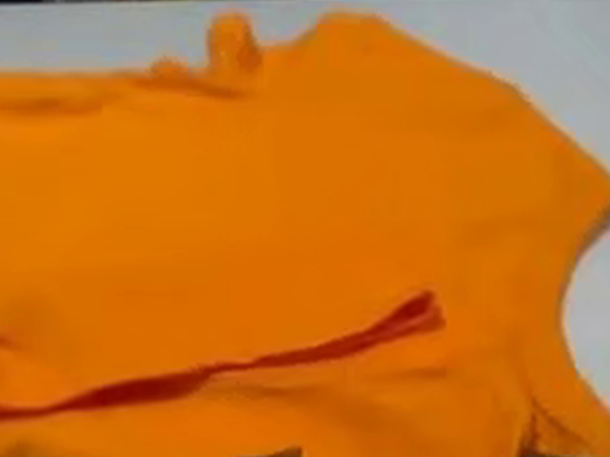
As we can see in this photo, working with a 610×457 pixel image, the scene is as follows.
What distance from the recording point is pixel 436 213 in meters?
0.353

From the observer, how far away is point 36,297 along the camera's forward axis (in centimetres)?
32.2

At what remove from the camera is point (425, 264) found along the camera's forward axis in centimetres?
31.9

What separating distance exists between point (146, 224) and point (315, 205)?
2.77 inches

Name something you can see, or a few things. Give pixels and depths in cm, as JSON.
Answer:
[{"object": "shirt", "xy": [119, 224], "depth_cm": 37.3}]

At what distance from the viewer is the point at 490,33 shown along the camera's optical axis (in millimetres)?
543

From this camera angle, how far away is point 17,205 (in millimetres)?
398

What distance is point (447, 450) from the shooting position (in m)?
0.235

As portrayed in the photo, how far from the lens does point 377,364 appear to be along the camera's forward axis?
0.275 metres

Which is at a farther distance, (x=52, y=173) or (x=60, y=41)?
(x=60, y=41)

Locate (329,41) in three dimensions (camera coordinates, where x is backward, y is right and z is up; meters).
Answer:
(-0.528, 0.015, 0.110)

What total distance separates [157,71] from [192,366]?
261 mm

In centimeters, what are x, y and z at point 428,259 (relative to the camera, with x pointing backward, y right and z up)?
(-32.3, 4.6, -1.2)

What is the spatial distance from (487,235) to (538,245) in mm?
21

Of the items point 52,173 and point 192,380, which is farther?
point 52,173

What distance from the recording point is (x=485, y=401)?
0.250 m

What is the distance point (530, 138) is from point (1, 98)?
11.54 inches

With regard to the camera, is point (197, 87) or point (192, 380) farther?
point (197, 87)
